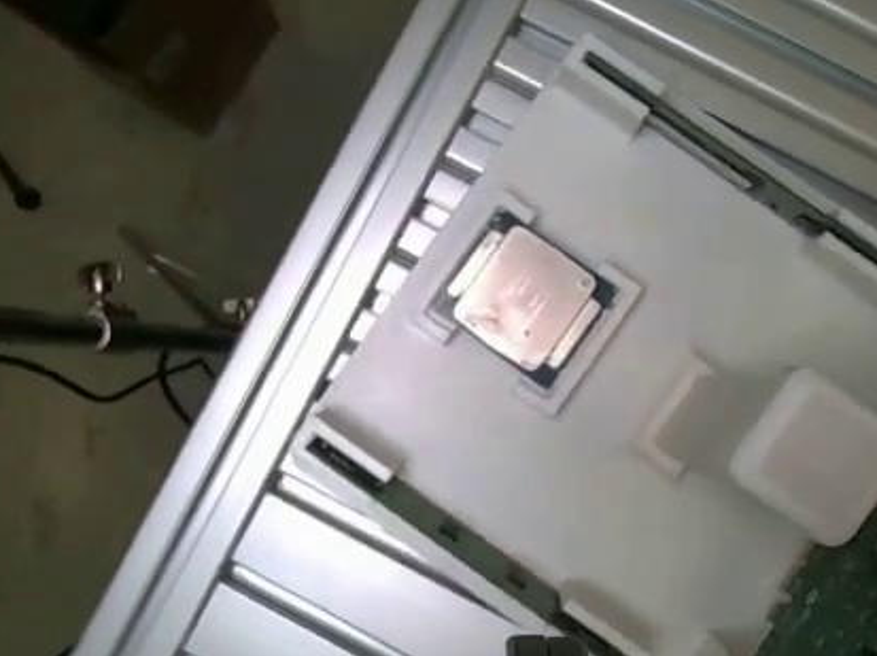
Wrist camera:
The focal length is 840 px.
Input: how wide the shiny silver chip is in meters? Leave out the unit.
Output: 0.047
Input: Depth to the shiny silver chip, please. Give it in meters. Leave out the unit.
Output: 0.302
